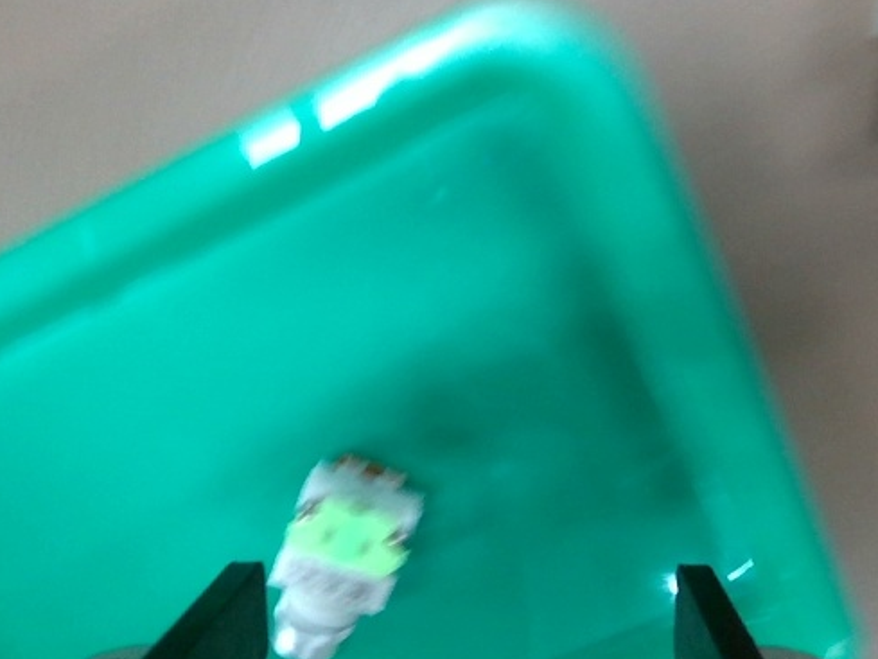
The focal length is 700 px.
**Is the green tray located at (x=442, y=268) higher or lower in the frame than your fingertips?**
higher

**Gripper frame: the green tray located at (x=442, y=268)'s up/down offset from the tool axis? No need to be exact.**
up 7 cm

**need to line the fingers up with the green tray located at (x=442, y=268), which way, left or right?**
left

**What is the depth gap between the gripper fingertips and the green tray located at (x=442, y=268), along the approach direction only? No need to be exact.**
6 cm

